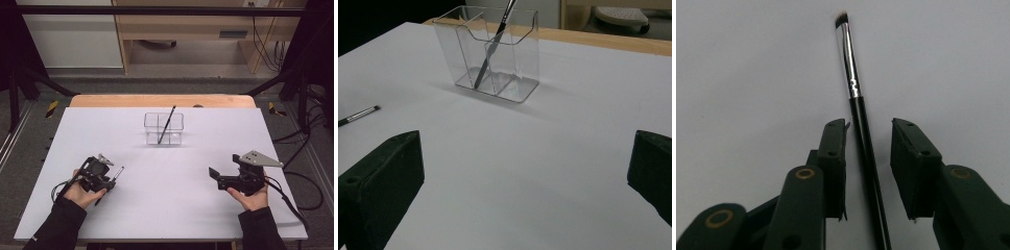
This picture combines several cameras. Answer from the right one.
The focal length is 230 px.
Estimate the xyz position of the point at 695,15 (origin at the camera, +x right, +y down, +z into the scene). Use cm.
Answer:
(-8.6, -6.4, 13.1)

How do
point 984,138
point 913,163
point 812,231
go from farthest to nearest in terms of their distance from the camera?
point 984,138, point 913,163, point 812,231

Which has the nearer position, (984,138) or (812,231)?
(812,231)

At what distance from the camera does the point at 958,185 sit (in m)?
0.063

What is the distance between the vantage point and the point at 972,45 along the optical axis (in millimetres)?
124

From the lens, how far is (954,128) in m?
0.118

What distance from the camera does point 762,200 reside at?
0.116m

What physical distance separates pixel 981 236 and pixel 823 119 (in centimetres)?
8.8

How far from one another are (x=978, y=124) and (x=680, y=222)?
162 mm

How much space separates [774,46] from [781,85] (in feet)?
0.078

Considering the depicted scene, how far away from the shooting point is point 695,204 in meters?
0.116

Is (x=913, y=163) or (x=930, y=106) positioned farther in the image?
(x=930, y=106)

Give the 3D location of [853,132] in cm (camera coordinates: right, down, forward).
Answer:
(0.6, 0.4, 12.0)

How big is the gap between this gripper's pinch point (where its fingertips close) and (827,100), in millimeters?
29

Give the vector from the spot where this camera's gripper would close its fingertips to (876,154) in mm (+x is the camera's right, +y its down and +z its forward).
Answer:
(6, 9, 5)

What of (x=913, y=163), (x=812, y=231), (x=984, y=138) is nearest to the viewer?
(x=812, y=231)

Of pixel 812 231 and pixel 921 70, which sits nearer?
pixel 812 231

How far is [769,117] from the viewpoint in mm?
122

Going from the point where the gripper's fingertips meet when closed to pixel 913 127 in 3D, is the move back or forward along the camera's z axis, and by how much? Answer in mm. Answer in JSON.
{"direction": "back", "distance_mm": 26}

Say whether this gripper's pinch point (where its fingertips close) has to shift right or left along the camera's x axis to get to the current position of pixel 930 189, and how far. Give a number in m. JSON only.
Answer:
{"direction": "right", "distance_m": 0.017}

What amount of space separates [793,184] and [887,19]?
0.107 metres

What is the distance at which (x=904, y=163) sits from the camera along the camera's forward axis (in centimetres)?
8.2

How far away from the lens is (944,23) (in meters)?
0.126

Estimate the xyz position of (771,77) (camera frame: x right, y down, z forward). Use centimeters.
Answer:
(-3.9, -2.6, 12.5)

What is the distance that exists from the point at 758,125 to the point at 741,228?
0.239 feet

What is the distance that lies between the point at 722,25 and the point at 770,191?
0.098 meters

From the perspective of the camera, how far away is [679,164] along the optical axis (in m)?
0.119
